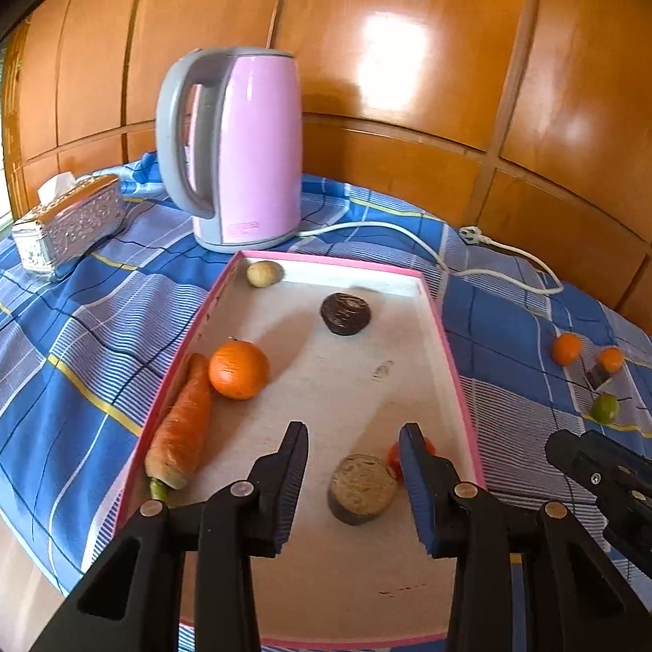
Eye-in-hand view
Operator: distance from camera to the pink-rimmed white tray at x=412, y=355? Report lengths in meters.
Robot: Approx. 0.25 m
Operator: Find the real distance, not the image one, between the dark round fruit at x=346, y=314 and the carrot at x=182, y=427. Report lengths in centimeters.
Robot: Approx. 15 cm
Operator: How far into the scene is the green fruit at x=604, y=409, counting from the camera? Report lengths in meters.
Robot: Approx. 0.24 m
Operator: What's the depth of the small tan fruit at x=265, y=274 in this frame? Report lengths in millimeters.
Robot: Approx. 277 mm
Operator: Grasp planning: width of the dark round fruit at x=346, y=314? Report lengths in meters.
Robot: Approx. 0.04 m
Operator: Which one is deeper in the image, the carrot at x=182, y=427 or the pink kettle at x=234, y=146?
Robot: The pink kettle
